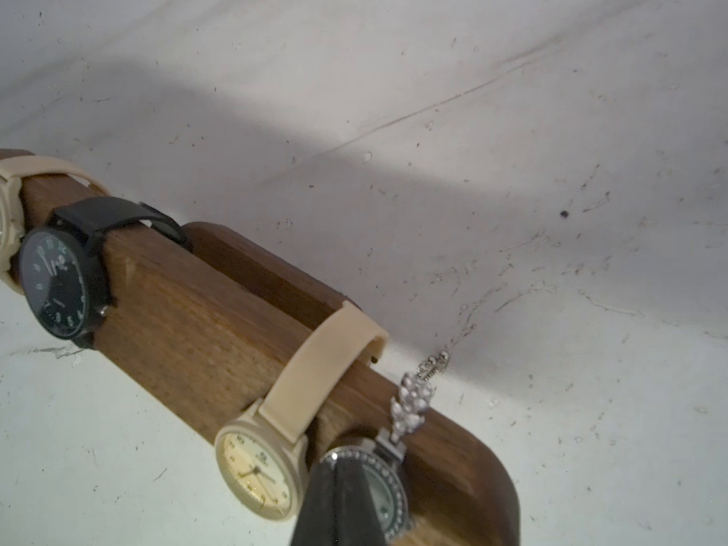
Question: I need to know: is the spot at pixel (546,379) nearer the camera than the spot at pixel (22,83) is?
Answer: yes

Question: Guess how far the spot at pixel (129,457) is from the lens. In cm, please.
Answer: 23.8 centimetres or so.

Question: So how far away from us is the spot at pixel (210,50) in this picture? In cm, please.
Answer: Roughly 22.1 centimetres.

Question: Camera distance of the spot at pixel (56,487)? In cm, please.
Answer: Looks like 25.5 centimetres.

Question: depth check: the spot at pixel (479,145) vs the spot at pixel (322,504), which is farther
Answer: That's the spot at pixel (479,145).

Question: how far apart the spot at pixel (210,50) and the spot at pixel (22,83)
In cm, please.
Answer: 16.8 centimetres

